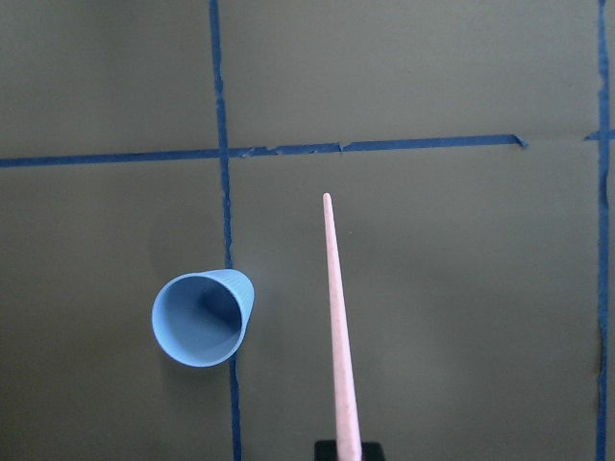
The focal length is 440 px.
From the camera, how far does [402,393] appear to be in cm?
48.4

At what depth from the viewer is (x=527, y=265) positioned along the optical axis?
464 millimetres

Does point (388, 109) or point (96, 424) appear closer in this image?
point (388, 109)

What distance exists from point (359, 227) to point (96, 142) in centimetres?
30.5

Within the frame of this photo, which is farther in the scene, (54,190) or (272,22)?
(54,190)

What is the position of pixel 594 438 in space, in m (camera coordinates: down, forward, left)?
(0.223, 0.470, -0.304)

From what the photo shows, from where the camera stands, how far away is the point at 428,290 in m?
0.47

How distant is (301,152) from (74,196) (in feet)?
0.85

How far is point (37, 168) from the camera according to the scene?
19.70 inches

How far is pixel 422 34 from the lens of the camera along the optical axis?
456mm

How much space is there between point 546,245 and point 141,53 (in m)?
0.48

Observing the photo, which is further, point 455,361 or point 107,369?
point 107,369

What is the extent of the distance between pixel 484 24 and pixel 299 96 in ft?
0.66

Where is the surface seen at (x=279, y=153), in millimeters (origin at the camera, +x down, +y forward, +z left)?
(-82, 477, 32)

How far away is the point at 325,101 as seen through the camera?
0.47m

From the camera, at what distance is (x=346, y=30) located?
462 millimetres

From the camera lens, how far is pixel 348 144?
18.52 inches

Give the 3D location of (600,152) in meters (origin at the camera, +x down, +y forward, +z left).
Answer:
(-0.078, 0.450, -0.296)

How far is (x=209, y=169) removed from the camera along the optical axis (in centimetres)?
48.5

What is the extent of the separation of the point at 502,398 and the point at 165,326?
1.171 ft

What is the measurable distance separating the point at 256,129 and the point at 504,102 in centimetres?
25.8
